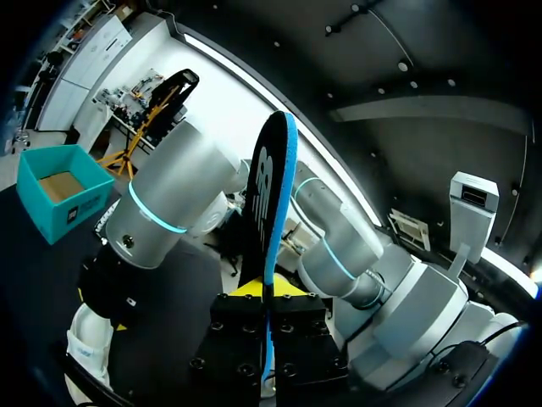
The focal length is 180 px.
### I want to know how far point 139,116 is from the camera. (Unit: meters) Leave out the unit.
1.911

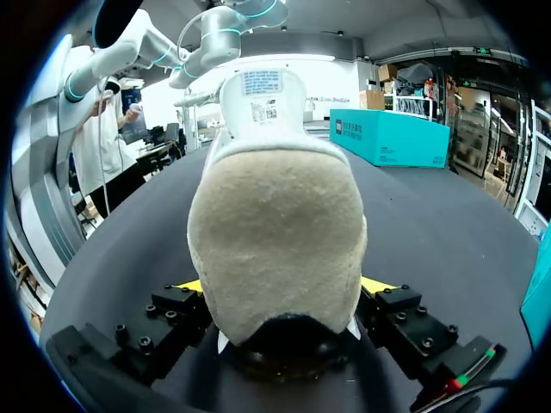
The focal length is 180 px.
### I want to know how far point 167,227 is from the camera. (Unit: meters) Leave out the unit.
0.222

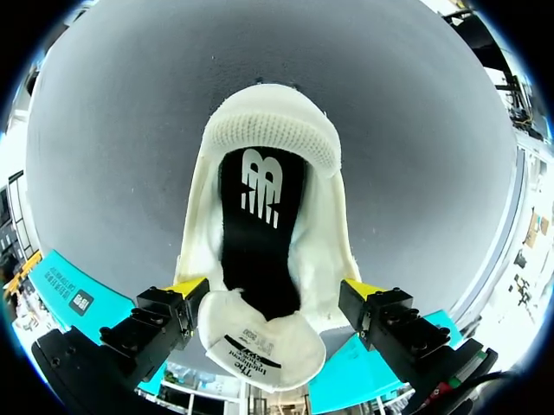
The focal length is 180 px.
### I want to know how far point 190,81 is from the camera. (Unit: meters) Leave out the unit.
0.127

